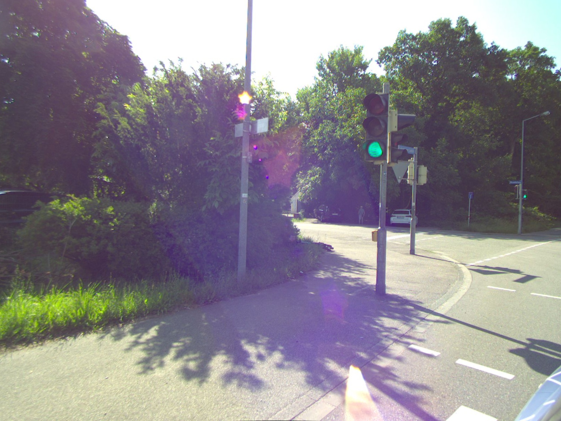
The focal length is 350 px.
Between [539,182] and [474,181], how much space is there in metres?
6.65

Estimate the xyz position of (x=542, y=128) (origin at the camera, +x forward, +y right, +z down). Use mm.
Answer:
(37652, 28330, -8549)

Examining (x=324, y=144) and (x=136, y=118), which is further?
(x=324, y=144)

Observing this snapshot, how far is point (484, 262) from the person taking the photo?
9878mm

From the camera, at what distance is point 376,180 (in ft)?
86.7

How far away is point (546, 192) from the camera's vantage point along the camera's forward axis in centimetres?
3622

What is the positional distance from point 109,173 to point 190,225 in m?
3.56

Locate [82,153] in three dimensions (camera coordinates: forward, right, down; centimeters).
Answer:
(1376, -785, -219)

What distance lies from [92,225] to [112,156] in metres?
2.88

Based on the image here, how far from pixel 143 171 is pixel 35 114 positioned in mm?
5444

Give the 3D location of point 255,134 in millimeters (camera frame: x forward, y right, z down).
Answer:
(6805, -485, -1425)

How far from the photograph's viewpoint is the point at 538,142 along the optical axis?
38.0m

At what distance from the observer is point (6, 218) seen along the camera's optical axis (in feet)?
30.4

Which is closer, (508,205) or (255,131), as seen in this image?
(255,131)

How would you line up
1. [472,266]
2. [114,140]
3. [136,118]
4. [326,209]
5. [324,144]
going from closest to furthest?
[136,118] < [114,140] < [472,266] < [326,209] < [324,144]

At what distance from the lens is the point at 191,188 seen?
8132 mm

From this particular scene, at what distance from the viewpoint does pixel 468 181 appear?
33832 millimetres

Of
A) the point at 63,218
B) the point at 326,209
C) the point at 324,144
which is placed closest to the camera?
the point at 63,218

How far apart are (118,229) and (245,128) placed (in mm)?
2893

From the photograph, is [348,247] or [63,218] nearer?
[63,218]

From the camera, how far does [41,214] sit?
235 inches

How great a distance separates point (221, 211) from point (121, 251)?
241 cm

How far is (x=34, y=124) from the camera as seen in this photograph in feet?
36.4
